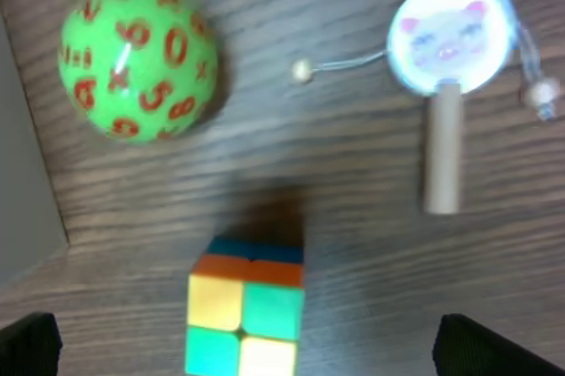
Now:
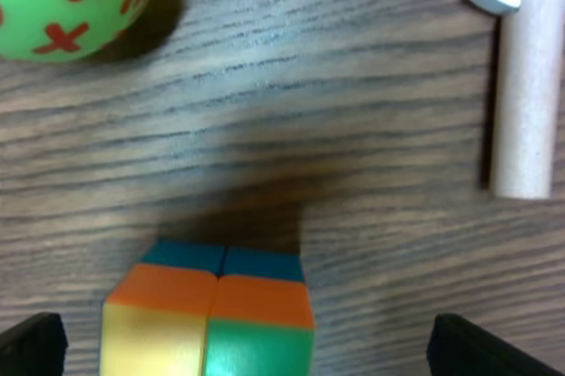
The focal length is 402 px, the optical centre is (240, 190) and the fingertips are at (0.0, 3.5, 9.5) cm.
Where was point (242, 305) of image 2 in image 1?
[263, 276]
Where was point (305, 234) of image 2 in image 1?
[307, 235]
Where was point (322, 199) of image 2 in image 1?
[317, 212]
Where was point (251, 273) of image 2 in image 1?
[269, 258]
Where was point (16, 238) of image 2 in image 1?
[125, 238]
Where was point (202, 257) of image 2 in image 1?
[242, 249]
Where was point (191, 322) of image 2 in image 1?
[235, 285]
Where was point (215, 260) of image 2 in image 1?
[249, 251]
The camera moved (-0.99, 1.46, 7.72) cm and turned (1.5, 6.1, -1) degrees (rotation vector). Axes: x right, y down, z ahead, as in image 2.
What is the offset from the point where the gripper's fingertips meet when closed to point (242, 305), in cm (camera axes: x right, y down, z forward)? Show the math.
Same point in image 1: (263, 276)
Lens distortion: small
With the camera's turn undone = (263, 276) rotated by (-1.5, -6.1, 1) degrees = (219, 287)
Parallax in x = 219 − 242 = -23 px
Pixels from centre = 219 − 240 = -21 px
Depth = (focal length × move right − pixels from centre × move ahead) ÷ parallax = (402 × (-0.99) − (-21) × 7.72) ÷ (-23) = (-397.98 − (-162.12)) ÷ (-23) = -235.86 ÷ (-23) = 10.3 cm
Right of the camera = (x − centre x) × depth ÷ focal length = (242 − 240) × 10.3 ÷ 402 = 0.1 cm
Down from the camera = (y − centre y) × depth ÷ focal length = (305 − 190) × 10.3 ÷ 402 = 2.9 cm
From the fingertips = (right, down, depth) − fingertips = (0.1, 2.9, 10.3) − (0.0, 3.5, 9.5) = (0.1, -0.6, 0.8) cm
Would the fingertips close on that exact spot? maybe
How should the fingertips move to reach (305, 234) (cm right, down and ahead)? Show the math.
Same point in image 1: (307, 235)
Lens distortion: small
With the camera's turn undone = (307, 235) rotated by (-1.5, -6.1, 1) degrees = (263, 246)
Parallax in x = 263 − 305 = -42 px
Pixels from centre = 263 − 240 = 23 px
Depth = (focal length × move right − pixels from centre × move ahead) ÷ parallax = (402 × (-0.99) − 23 × 7.72) ÷ (-42) = (-397.98 − 177.56) ÷ (-42) = -575.54 ÷ (-42) = 13.7 cm
Right of the camera = (x − centre x) × depth ÷ focal length = (305 − 240) × 13.7 ÷ 402 = 2.2 cm
Down from the camera = (y − centre y) × depth ÷ focal length = (234 − 190) × 13.7 ÷ 402 = 1.5 cm
From the fingertips = (right, down, depth) − fingertips = (2.2, 1.5, 13.7) − (0.0, 3.5, 9.5) = (2.2, -2.0, 4.2) cm
Would the fingertips close on that exact spot? no
